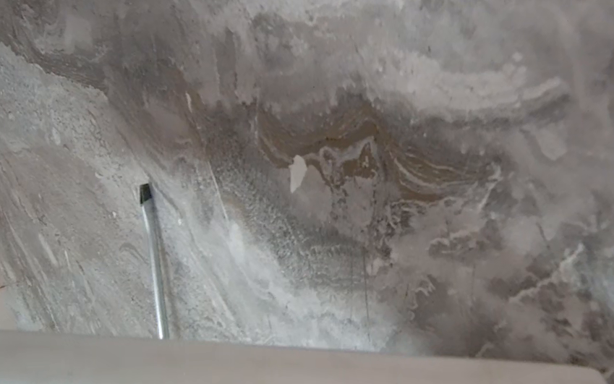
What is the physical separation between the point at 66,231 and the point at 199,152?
0.638 ft

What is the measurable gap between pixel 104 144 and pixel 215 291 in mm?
100

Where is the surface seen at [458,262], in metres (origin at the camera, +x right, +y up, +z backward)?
(0.038, -0.017, -0.115)

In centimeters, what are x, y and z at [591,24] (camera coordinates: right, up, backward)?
(5.2, 2.9, -8.0)

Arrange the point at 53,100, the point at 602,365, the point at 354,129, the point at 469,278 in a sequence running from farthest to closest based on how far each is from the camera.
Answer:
the point at 53,100, the point at 354,129, the point at 469,278, the point at 602,365

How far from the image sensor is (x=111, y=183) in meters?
0.28

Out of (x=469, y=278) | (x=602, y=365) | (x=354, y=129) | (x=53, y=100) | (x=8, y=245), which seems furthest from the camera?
(x=8, y=245)

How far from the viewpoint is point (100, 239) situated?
0.31 meters

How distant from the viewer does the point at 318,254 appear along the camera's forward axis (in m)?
0.16

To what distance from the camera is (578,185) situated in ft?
0.29

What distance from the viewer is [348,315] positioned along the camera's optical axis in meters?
0.15

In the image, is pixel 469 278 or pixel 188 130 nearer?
pixel 469 278

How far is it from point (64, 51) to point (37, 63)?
4.6 cm

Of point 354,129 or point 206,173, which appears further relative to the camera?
point 206,173

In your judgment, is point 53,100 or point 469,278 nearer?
point 469,278

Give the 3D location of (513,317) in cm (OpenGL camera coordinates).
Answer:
(4.9, -2.8, -10.6)

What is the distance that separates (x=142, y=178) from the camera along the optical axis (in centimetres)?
24.5

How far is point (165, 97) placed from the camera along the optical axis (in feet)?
0.69

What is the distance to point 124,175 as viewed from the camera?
261 millimetres

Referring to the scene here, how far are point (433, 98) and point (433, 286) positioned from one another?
0.150 feet

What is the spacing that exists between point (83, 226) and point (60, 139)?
0.162 ft

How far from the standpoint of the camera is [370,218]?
0.446 feet

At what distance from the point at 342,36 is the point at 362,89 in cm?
1.4
